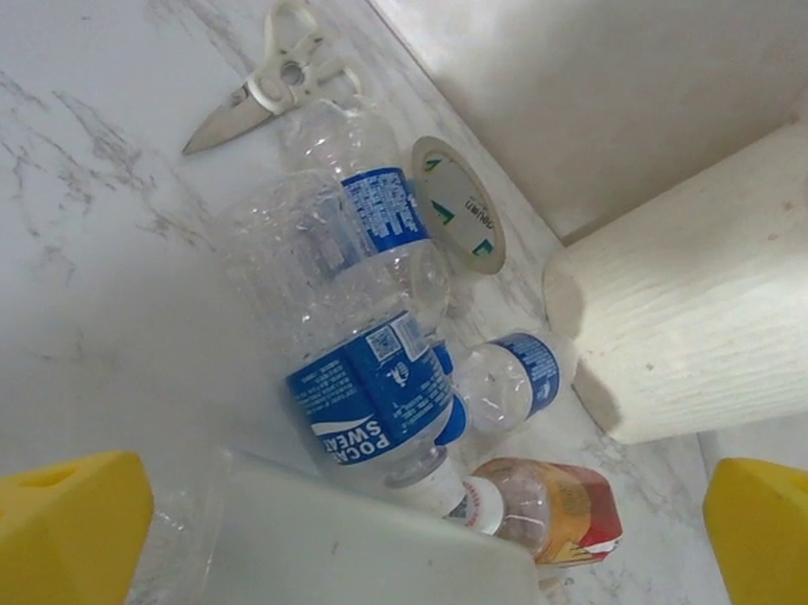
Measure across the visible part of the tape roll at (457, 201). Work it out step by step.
True size ≈ 9.8 cm
Edges: (417, 141), (493, 273)
Size in pixels = √((493 - 417)² + (273 - 141)²) = 152 px
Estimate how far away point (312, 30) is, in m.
0.387
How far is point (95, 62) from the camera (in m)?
0.242
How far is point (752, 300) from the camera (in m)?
0.420
